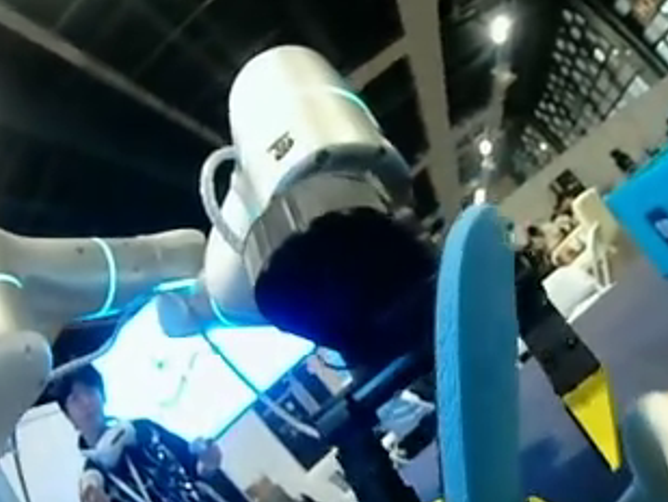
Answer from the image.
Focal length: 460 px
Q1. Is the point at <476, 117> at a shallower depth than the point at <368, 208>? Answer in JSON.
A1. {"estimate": false}

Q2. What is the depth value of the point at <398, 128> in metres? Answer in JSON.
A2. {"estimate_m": 7.26}

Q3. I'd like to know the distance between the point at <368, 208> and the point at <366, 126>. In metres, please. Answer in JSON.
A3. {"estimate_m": 0.12}

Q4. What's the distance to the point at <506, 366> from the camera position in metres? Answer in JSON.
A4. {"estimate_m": 0.09}

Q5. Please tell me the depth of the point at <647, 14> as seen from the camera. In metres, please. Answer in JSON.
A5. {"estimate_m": 4.96}

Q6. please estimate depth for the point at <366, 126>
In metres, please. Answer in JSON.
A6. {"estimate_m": 0.27}

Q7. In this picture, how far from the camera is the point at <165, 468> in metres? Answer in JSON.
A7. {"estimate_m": 1.45}

